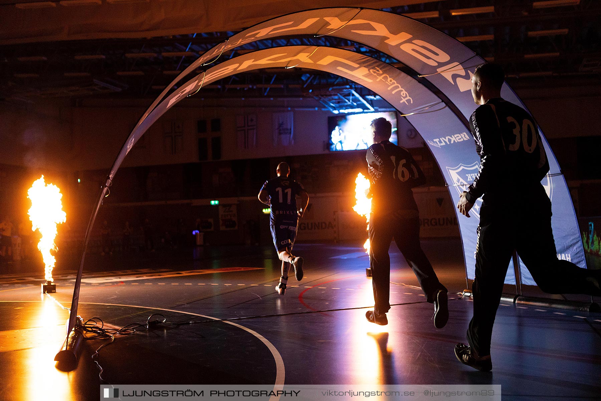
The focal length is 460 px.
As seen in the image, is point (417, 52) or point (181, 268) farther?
point (181, 268)

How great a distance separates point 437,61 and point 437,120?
103 cm

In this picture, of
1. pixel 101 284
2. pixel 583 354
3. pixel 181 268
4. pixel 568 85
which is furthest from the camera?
pixel 568 85

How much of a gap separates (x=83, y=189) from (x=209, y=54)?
30.7 meters

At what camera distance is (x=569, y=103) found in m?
25.8

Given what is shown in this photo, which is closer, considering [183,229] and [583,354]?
[583,354]

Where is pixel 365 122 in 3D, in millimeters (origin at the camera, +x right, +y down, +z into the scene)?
(4039, -4853, 28531)

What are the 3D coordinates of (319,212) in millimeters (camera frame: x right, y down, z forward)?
(1244, 746, 29562)

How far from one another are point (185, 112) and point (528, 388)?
30.9 metres

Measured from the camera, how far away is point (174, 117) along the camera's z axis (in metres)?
31.5

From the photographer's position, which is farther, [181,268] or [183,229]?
[183,229]

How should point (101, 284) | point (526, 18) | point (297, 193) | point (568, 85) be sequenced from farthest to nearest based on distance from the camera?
point (568, 85), point (526, 18), point (101, 284), point (297, 193)

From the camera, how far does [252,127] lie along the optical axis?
30.6 metres

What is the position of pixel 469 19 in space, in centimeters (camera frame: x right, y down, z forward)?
(602, -643, 1623)

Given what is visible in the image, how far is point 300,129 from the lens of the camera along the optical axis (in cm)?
2997

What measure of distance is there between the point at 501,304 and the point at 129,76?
22753mm

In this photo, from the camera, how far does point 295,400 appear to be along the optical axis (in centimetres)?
272

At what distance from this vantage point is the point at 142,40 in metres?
18.8

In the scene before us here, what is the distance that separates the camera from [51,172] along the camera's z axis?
29109mm

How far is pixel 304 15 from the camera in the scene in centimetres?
511

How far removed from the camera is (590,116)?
25.6 meters

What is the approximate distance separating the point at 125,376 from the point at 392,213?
2.68m

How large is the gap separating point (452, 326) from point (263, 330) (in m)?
1.93
